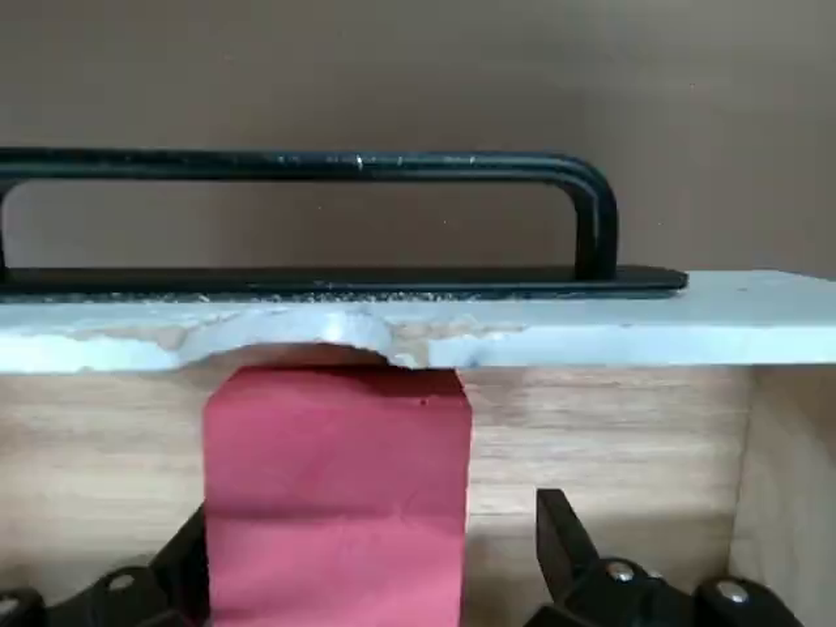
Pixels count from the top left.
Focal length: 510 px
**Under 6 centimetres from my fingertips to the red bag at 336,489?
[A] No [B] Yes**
B

